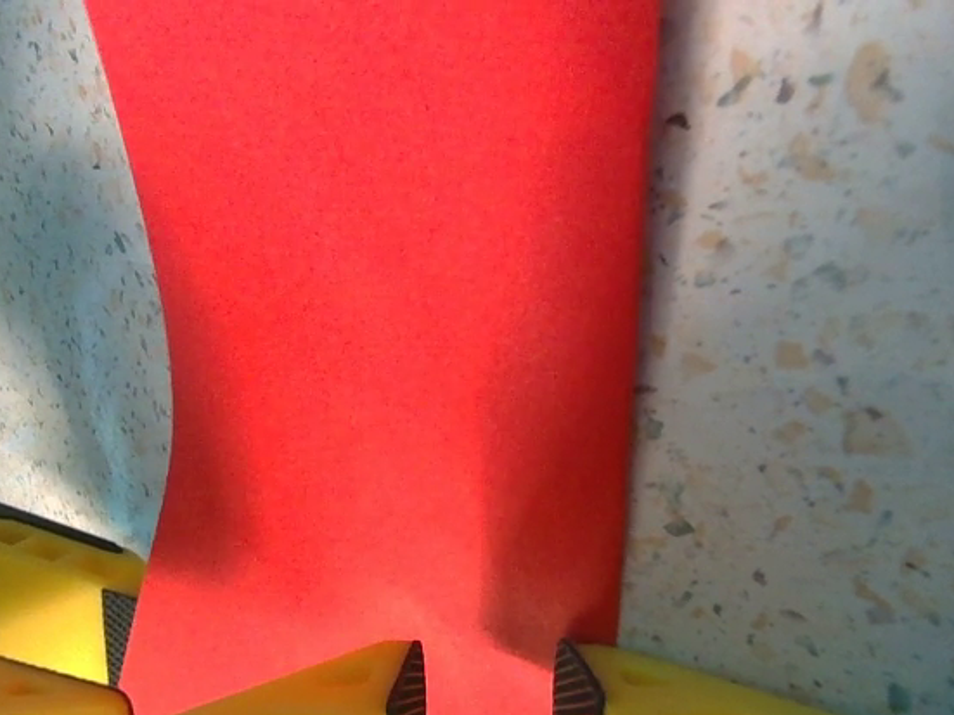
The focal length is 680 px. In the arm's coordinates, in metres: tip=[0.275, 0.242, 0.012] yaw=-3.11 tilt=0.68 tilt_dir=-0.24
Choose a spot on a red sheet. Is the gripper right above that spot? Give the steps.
Red sheet: at (392, 191)
Spot straight below the gripper: (516, 656)
Gap right in the picture ≈ -0.018 m
Gap up in the picture ≈ 0.064 m
Picture right, in the arm's axes = (cos(yaw), sin(yaw)) = (cos(-3.11), sin(-3.11)) = (-1.000, -0.032)
Picture up, in the arm's axes = (-sin(yaw), cos(yaw)) = (0.032, -1.000)
Move = gap right × picture right + gap up × picture up = -0.018 × (-1.000, -0.032) + 0.064 × (0.032, -1.000) = (0.020, -0.063) m
New position = tip + move = (0.275, 0.242) + (0.020, -0.063) = (0.295, 0.179) m
Distance to move = √(0.020² + (-0.063)²) = 0.066 m
Lined up (within 0.02 m)? 0.066 ≥ 0.02, so no
